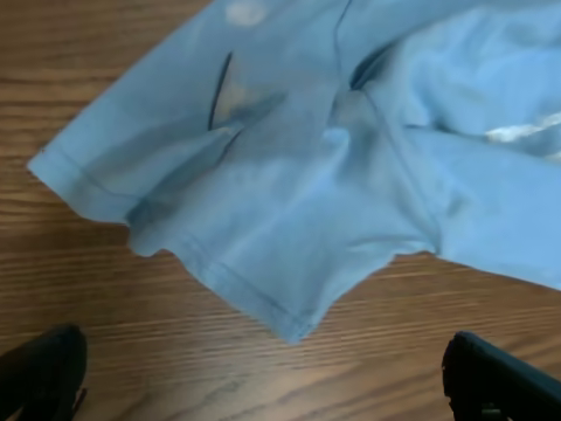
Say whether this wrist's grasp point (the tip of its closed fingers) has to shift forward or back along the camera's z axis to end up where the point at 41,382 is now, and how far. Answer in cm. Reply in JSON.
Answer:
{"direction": "back", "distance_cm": 1.9}

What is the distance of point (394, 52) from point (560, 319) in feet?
0.619

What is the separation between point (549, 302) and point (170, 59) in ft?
0.819

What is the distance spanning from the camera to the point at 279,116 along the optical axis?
18.0cm

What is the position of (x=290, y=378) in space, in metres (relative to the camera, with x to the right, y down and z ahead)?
(0.005, 0.092, 0.208)

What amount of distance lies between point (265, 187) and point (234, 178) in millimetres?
16

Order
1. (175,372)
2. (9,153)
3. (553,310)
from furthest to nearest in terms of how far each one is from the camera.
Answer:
1. (553,310)
2. (175,372)
3. (9,153)

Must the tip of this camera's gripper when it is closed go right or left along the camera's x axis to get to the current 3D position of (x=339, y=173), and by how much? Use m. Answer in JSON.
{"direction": "right", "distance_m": 0.033}

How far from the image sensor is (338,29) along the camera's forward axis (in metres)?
0.177

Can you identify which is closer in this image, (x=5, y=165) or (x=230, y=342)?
(x=5, y=165)

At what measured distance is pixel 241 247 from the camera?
188mm

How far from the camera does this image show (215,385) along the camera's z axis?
0.201 metres

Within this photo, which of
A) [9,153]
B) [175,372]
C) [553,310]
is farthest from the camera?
[553,310]

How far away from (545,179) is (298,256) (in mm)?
142

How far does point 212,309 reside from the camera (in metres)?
0.192

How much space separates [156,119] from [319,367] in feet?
0.509

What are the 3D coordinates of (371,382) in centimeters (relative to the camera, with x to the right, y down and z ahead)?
(5.2, 9.9, 21.7)

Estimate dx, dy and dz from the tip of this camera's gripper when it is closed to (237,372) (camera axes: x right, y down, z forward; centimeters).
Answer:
(-1.9, 5.3, 10.7)

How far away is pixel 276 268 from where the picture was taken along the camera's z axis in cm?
19.3

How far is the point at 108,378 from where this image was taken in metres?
0.189

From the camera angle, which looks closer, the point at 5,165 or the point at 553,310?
the point at 5,165

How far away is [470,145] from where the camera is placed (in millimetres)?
199

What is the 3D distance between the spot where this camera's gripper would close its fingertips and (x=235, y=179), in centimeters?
10.1

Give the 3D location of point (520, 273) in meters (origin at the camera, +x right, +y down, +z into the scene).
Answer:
(0.137, 0.036, 0.219)

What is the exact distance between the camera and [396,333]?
0.214 m

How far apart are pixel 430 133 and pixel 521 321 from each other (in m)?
0.128

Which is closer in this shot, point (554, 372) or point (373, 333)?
point (373, 333)
